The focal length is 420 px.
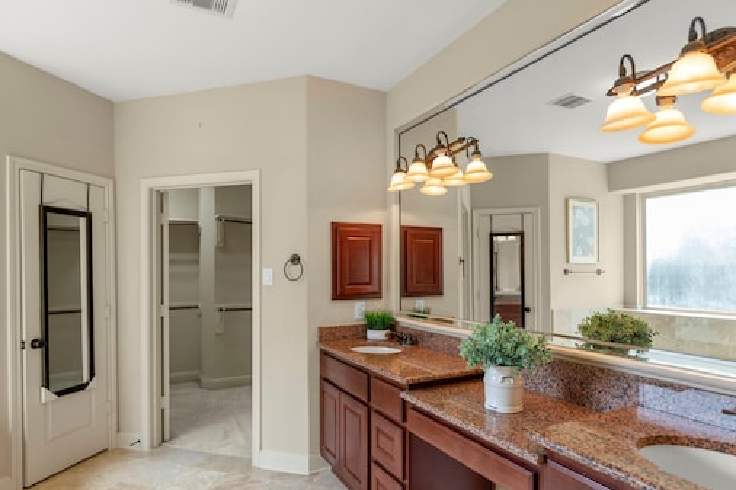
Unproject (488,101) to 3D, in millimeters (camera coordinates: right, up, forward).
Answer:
(659, 784, 2338)

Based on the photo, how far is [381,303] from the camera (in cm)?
319

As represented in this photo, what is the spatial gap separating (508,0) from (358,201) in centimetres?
155

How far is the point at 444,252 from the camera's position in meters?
2.73

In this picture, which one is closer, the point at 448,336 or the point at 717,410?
the point at 717,410

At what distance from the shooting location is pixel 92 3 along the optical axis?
2.27 meters

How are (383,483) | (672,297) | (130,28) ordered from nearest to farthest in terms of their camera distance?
(672,297)
(383,483)
(130,28)

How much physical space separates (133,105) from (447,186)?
8.54 ft

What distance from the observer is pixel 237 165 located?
3.14 meters

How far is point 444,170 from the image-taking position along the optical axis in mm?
2488

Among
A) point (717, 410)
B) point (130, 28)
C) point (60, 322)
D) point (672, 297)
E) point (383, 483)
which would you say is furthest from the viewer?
point (60, 322)

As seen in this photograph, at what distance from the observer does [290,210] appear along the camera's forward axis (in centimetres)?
300

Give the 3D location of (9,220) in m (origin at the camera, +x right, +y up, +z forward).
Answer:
(-2.25, 0.15, 2.69)

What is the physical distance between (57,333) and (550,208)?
3.26 meters

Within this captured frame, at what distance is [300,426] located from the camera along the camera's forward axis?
114 inches

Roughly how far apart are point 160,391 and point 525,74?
3.42 meters

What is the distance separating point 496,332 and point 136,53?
2758 mm

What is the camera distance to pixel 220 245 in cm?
487

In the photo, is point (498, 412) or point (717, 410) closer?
point (717, 410)

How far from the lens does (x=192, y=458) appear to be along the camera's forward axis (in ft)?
9.99

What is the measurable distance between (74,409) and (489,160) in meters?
3.30

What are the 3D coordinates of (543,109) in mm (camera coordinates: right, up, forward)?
(848, 649, 2055)

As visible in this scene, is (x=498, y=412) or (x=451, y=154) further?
(x=451, y=154)
